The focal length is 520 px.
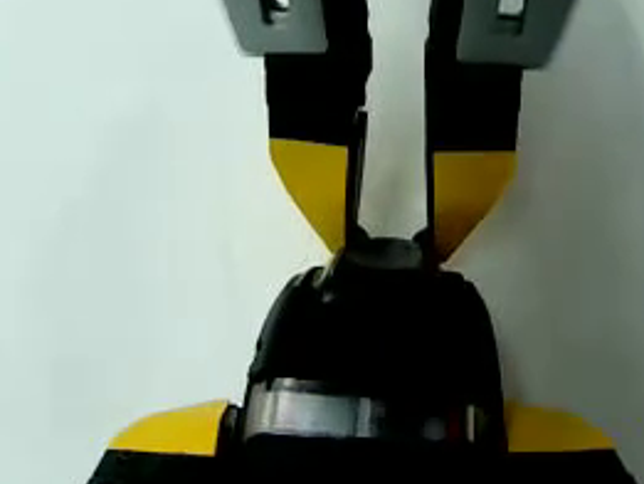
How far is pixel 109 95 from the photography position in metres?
0.21

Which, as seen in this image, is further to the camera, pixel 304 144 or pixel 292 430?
pixel 304 144

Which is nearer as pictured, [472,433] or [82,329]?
[472,433]

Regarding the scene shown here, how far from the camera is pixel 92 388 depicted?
0.535ft

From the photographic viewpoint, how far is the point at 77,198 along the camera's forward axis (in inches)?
7.46

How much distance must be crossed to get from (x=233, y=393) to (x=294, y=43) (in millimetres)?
106

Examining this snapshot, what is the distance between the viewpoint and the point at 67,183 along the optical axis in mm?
193

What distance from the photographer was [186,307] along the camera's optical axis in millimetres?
170

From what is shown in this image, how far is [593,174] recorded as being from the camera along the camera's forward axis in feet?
0.56

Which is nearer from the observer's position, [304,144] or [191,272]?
[304,144]

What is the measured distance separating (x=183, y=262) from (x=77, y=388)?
0.06m

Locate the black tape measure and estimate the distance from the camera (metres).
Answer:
[356, 458], 0.073 metres

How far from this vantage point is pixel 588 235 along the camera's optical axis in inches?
6.43

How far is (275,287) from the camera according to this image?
16.9 cm

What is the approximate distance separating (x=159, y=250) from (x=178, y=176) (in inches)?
1.14

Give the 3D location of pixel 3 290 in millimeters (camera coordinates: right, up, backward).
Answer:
(-127, -23, -179)

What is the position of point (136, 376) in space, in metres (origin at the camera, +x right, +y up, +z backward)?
(-0.062, -0.046, -0.163)

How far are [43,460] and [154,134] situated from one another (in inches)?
5.18
